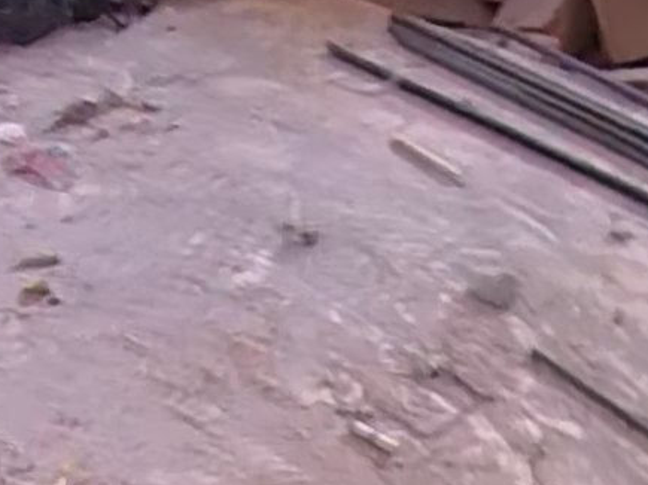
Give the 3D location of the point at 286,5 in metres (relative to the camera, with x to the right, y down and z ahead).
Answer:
(-0.048, -0.307, 1.309)

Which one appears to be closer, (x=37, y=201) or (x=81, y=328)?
(x=81, y=328)

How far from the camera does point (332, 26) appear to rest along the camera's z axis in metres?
1.262

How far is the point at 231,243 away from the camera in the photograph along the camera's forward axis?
0.905 metres

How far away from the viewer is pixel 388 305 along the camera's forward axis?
0.829 meters

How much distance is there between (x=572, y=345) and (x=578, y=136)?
0.310m

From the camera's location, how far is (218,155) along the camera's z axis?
3.334 feet

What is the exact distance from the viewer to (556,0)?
135.7 centimetres

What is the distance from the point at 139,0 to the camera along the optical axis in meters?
1.302

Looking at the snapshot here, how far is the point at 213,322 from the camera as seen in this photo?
0.817m

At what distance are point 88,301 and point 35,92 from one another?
361 mm

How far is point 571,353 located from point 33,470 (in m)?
0.391

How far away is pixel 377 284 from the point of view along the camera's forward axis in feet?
2.809

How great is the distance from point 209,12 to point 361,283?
0.570 m

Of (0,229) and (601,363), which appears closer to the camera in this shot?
(601,363)

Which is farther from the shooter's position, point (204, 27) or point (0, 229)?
point (204, 27)

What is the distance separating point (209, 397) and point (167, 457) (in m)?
0.059

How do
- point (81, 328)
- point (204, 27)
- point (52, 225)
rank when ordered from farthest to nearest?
point (204, 27)
point (52, 225)
point (81, 328)

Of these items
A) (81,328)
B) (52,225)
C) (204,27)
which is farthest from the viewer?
(204,27)

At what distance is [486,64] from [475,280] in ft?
1.306

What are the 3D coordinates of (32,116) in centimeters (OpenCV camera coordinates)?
(-30.5, -13.3, 108.2)

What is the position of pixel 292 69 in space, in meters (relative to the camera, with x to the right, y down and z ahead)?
(-0.036, -0.199, 1.165)

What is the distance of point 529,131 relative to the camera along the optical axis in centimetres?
104.1
